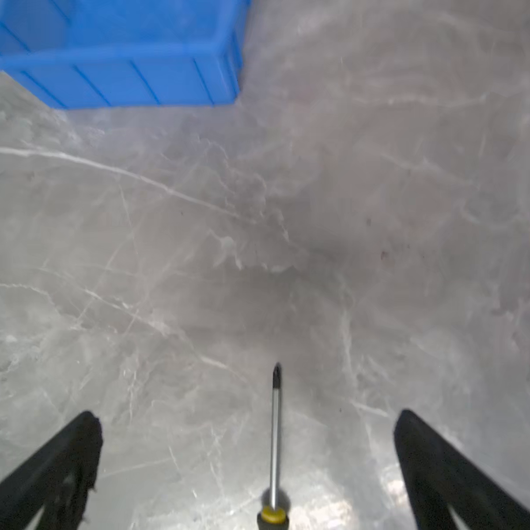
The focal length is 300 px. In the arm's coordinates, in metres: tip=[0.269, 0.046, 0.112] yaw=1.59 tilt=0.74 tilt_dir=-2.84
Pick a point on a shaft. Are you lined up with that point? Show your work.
Shaft: at (274, 436)
Spot straight below the gripper: (273, 380)
Error right in the image ~ -0.001 m
Error up in the image ~ -0.031 m
Image right, in the arm's axes = (cos(yaw), sin(yaw)) = (cos(1.59), sin(1.59)) = (-0.019, 1.000)
Image up, in the arm's axes = (-sin(yaw), cos(yaw)) = (-1.000, -0.019)
Move = error right * image right + error up * image up = -0.001 * (-0.019, 1.000) + (-0.031) * (-1.000, -0.019) = (0.031, 0.000) m
New position = tip + move = (0.269, 0.046) + (0.031, 0.000) = (0.300, 0.046) m
Distance to move = sqrt(0.031**2 + 0.000**2) = 0.031 m
Lined up (within 0.02 m)? 0.031 >= 0.02, so no
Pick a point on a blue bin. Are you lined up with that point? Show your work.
Blue bin: at (122, 77)
Spot straight below the gripper: (273, 380)
Error right in the image ~ -0.099 m
Error up in the image ~ 0.198 m
Image right, in the arm's axes = (cos(yaw), sin(yaw)) = (cos(1.59), sin(1.59)) = (-0.019, 1.000)
Image up, in the arm's axes = (-sin(yaw), cos(yaw)) = (-1.000, -0.019)
Move = error right * image right + error up * image up = -0.099 * (-0.019, 1.000) + 0.198 * (-1.000, -0.019) = (-0.196, -0.103) m
New position = tip + move = (0.269, 0.046) + (-0.196, -0.103) = (0.073, -0.057) m
Distance to move = sqrt((-0.196)**2 + (-0.103)**2) = 0.221 m
Lined up (within 0.02 m)? 0.221 >= 0.02, so no
